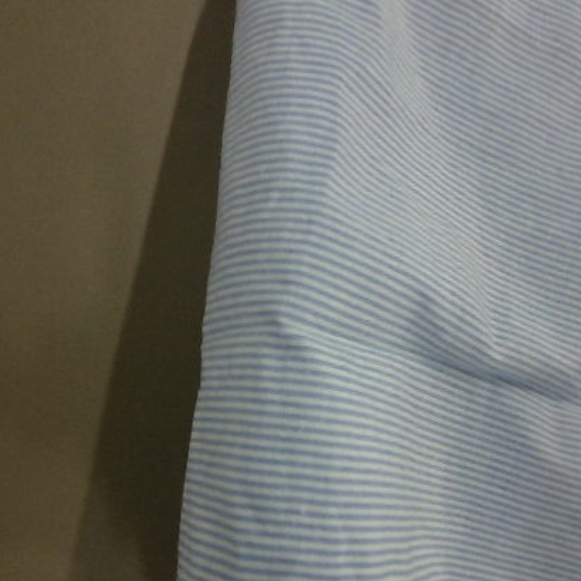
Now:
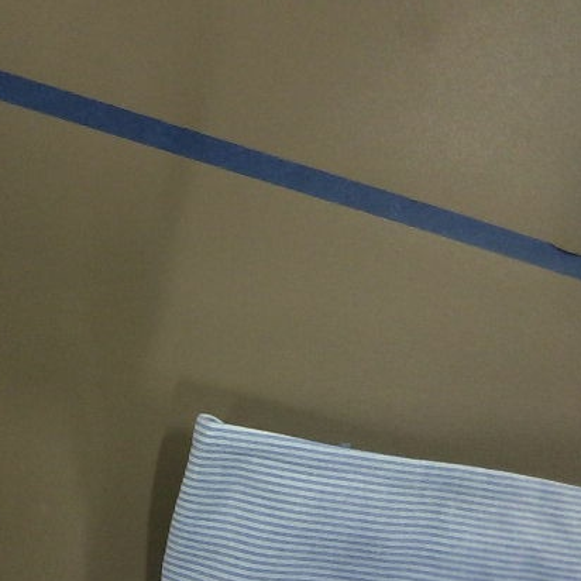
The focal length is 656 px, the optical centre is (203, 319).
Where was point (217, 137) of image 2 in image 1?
out of view
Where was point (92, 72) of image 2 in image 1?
out of view
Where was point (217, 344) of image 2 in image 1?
out of view
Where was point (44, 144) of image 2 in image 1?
out of view
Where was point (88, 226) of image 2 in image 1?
out of view
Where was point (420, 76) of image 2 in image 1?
out of view
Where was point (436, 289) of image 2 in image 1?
out of view
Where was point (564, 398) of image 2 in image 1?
out of view
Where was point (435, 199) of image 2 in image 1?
out of view
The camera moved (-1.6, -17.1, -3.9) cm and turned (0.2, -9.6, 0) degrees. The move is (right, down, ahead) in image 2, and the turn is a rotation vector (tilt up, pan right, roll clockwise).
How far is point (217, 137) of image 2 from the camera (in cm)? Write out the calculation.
Same point in image 1: out of view, so can't triangulate
Estimated depth ≈ 23.2 cm
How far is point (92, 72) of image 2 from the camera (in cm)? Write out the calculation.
Same point in image 1: out of view, so can't triangulate
Estimated depth ≈ 22.7 cm
